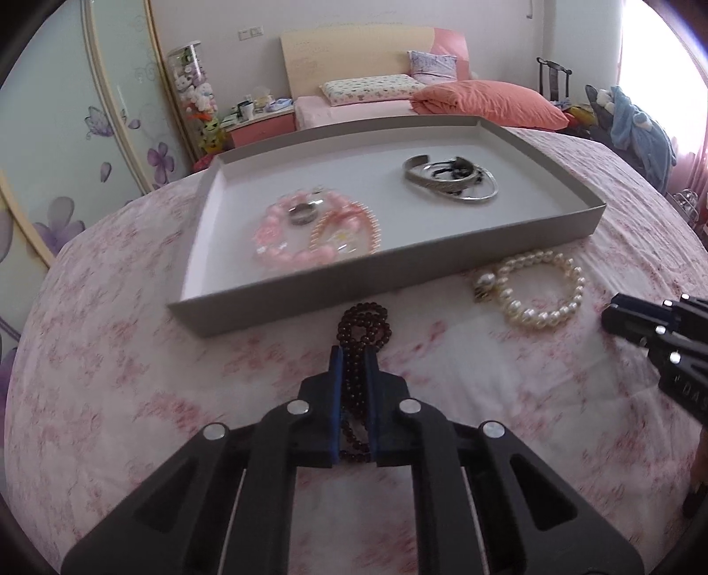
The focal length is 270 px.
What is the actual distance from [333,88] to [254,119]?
55.0cm

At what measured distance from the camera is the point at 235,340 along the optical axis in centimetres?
14.2

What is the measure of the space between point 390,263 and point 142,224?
29.8 centimetres

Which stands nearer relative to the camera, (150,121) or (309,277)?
(309,277)

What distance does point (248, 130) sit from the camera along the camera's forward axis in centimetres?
148.1

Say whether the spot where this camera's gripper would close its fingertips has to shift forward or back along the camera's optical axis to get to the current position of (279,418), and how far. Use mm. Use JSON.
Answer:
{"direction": "back", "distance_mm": 63}

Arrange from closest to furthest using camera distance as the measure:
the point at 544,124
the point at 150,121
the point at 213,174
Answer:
the point at 213,174
the point at 544,124
the point at 150,121

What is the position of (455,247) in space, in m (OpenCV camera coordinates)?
(0.054, -0.021, 0.134)

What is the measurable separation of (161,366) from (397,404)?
14.5 centimetres

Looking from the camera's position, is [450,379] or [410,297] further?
[410,297]

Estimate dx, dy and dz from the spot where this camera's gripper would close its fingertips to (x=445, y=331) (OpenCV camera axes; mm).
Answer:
(49, -12, 4)

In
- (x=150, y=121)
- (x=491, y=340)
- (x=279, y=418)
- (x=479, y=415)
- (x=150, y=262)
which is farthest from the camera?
(x=150, y=121)

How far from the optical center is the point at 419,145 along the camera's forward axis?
0.27m

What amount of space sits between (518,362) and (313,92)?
6.970ft

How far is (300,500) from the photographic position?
8.9cm

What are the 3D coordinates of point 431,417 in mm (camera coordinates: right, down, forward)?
(22, 36, 68)

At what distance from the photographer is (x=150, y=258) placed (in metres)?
0.20

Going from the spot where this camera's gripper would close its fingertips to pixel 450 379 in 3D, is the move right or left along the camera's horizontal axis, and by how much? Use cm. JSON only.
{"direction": "right", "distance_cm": 4.7}

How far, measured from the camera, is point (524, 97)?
84.9cm

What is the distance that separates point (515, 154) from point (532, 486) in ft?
1.03

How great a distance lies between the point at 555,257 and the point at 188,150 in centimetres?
231.8

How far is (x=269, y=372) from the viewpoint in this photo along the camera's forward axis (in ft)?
0.42

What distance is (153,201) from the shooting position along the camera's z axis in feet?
0.92

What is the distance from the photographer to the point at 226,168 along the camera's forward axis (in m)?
0.25

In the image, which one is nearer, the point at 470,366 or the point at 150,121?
the point at 470,366

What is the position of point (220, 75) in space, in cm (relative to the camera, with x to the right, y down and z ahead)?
(-96.3, -155.3, 134.2)

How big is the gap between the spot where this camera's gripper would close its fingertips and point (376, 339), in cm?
1.6
